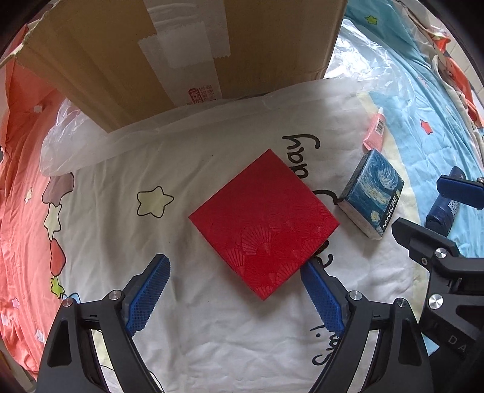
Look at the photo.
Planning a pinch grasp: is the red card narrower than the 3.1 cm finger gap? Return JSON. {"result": false}
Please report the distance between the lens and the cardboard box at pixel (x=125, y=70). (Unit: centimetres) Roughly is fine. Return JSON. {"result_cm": 9}
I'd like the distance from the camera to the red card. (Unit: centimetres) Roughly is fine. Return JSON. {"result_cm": 10}
